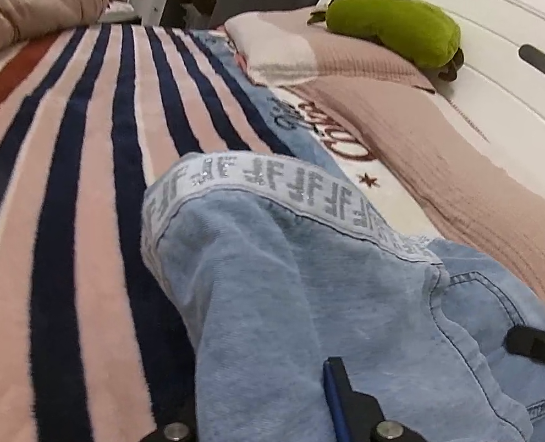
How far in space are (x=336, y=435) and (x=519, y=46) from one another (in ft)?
3.28

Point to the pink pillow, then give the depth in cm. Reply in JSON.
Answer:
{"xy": [461, 168], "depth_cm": 47.8}

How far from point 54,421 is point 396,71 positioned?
0.86m

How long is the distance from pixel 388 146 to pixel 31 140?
0.51 m

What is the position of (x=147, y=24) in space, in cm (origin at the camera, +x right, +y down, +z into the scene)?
(-98.3, -162.2, 224.4)

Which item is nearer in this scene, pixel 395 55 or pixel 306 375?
pixel 306 375

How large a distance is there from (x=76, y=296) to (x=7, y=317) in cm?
4.9

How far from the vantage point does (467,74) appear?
0.76 m

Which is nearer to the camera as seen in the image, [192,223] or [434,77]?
[192,223]

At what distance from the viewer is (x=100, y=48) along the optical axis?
2.090 ft

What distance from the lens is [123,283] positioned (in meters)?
0.20

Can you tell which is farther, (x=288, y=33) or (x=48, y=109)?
(x=288, y=33)

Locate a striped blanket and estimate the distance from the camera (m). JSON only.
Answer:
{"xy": [10, 239], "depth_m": 0.194}

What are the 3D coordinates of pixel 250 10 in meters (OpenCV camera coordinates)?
(-0.092, -0.859, 1.168)

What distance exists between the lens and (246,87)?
2.084ft

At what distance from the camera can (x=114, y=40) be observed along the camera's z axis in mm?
722

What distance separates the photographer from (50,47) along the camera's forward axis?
0.58 metres

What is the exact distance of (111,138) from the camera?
0.34m

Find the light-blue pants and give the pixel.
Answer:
[312,294]

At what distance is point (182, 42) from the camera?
0.85m
